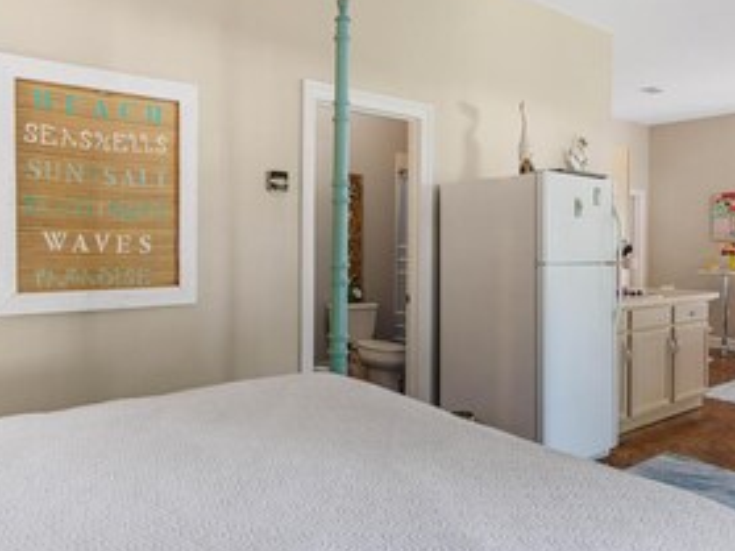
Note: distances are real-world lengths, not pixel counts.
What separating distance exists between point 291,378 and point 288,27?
1677mm

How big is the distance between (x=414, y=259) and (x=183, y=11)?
177cm

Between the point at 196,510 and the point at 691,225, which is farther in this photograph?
the point at 691,225

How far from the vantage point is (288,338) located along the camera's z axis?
9.68ft

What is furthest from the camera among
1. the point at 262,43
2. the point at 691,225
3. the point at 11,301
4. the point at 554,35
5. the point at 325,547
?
the point at 691,225

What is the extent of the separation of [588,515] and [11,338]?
202cm

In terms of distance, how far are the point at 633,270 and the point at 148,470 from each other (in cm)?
723

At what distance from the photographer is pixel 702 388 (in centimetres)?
465

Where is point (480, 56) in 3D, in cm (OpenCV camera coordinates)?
(67, -131, 365)

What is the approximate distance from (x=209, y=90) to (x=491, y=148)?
1841 millimetres

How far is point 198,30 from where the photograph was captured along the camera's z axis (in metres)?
2.58

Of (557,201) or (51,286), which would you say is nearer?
(51,286)

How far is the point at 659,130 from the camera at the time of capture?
773 centimetres

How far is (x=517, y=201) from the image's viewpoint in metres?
3.20

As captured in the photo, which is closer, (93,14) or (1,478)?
(1,478)

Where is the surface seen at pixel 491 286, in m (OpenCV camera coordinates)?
(0.65, 0.04, 3.32)

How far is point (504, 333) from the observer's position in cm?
327

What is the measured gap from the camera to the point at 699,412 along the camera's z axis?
4.60 m

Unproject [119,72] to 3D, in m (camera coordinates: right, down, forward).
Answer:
(-0.97, -0.80, 2.39)

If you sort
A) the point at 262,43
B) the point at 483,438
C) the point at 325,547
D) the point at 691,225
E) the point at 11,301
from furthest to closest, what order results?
the point at 691,225 → the point at 262,43 → the point at 11,301 → the point at 483,438 → the point at 325,547

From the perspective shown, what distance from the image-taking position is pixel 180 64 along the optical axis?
2.54 m

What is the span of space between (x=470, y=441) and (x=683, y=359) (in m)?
3.63

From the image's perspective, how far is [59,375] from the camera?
234 centimetres
